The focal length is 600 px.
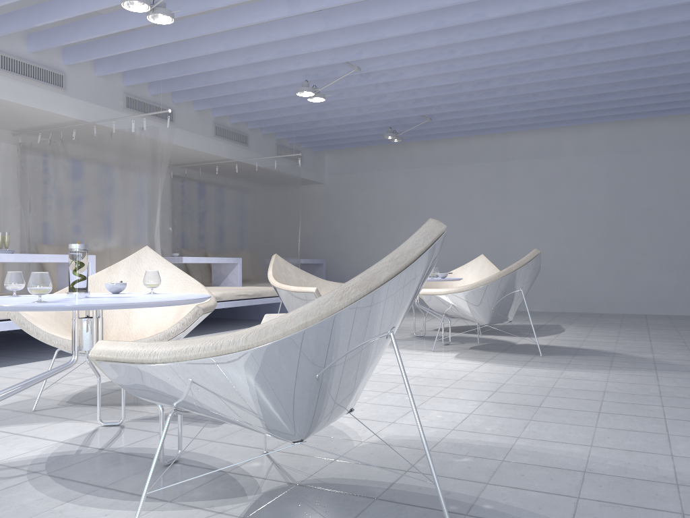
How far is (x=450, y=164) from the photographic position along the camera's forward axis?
891 centimetres

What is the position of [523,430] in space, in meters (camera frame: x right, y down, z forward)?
(0.69, 0.66, 2.31)

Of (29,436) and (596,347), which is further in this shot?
(596,347)

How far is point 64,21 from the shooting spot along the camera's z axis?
5356 millimetres

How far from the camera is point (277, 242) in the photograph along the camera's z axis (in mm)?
7205

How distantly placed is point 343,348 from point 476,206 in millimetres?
7665

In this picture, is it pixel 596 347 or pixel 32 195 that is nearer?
pixel 596 347

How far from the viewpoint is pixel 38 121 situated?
18.3 feet

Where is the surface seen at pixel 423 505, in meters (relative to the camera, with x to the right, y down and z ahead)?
(0.21, 0.66, 1.59)

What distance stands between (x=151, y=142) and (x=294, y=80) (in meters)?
1.59

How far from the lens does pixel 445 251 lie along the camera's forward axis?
8930mm

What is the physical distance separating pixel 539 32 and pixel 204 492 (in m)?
4.54

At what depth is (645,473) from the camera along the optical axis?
6.01 feet

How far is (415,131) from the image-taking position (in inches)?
327

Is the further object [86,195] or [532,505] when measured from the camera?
[86,195]

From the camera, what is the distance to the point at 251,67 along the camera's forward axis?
5.72 meters

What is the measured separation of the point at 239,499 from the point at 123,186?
13.9 ft

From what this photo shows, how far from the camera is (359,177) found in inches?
377

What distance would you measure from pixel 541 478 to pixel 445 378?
1593 mm

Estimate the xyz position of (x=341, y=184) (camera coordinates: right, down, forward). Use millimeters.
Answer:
(-49, -1208, 9698)

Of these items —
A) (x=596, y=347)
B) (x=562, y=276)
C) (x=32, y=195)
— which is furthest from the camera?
(x=562, y=276)

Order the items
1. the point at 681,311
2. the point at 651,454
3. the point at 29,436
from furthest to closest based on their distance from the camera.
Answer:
the point at 681,311, the point at 29,436, the point at 651,454

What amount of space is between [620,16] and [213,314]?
5.43 metres
